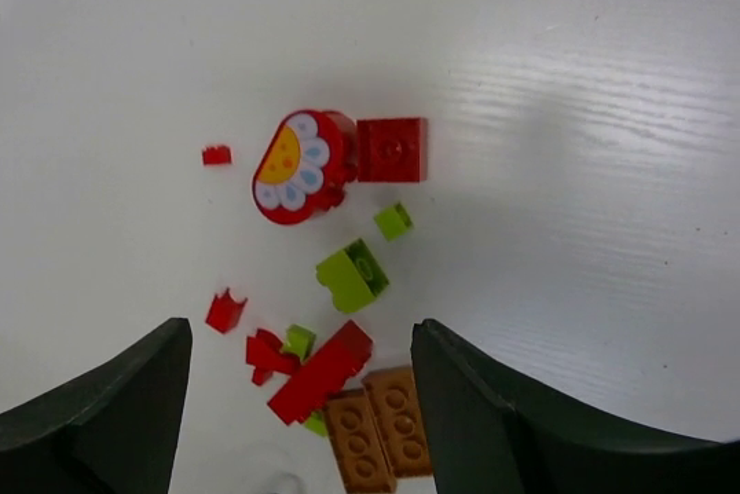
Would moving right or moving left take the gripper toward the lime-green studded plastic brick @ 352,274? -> right
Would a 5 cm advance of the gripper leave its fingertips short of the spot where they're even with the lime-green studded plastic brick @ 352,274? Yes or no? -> yes
